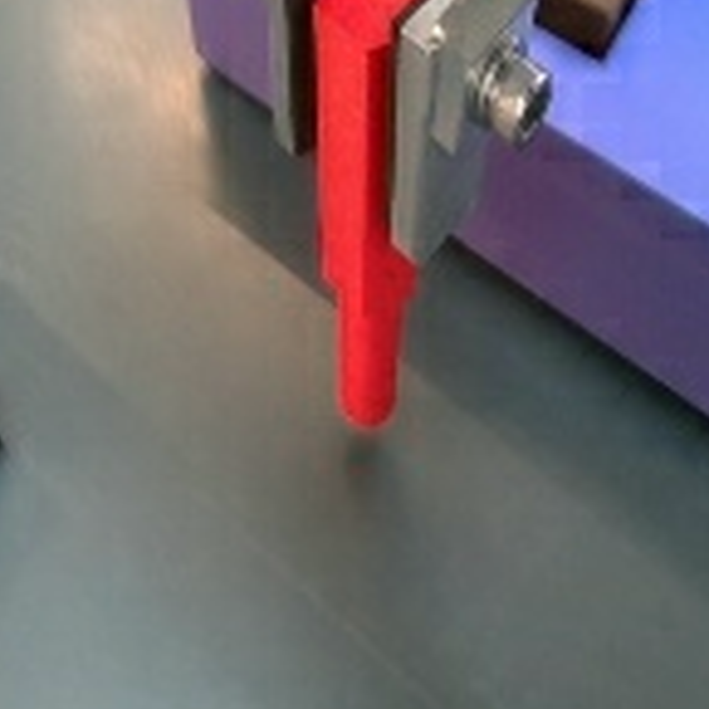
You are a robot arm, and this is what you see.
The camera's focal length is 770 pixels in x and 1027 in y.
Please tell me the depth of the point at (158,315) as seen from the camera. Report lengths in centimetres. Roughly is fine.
About 23 centimetres

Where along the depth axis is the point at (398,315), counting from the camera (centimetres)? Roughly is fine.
About 18 centimetres

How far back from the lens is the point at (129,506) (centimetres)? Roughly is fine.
About 20 centimetres

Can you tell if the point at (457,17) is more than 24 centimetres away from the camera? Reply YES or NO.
NO

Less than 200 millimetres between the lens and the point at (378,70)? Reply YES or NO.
YES

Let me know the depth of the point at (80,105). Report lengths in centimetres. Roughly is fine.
About 26 centimetres

